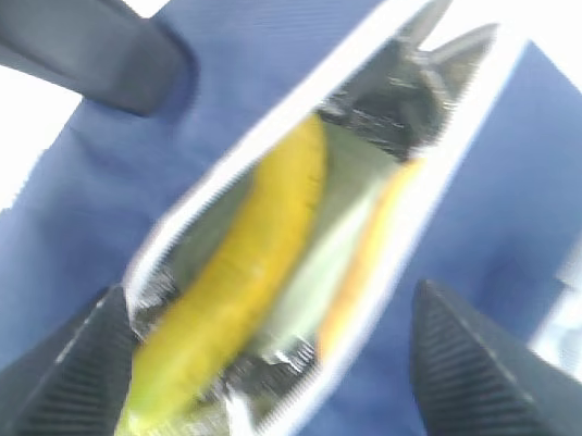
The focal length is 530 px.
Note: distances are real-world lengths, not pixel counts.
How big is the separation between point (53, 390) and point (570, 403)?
0.074m

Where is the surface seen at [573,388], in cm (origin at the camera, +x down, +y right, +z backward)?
(2.5, 4.1, -7.9)

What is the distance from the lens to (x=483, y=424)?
0.086m

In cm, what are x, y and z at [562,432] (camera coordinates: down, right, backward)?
(2.6, 3.3, -6.8)

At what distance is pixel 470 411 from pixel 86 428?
0.066 meters

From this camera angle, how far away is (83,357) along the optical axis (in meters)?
0.091

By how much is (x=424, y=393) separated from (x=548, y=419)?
4.3 centimetres

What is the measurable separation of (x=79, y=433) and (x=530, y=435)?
0.231 ft

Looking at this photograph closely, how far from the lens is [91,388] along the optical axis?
0.314ft

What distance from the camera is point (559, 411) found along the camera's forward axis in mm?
73

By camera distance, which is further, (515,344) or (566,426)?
(515,344)

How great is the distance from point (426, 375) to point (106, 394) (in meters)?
0.063

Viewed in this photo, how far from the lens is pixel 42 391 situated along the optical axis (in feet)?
0.252

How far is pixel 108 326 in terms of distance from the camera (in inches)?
4.05

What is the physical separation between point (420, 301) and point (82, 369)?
68 millimetres

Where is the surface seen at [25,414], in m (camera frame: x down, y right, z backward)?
(0.026, -0.035, -0.071)

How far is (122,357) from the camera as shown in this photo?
0.366 ft

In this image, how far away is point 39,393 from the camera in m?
0.076

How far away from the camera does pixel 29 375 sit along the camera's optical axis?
3.18 inches
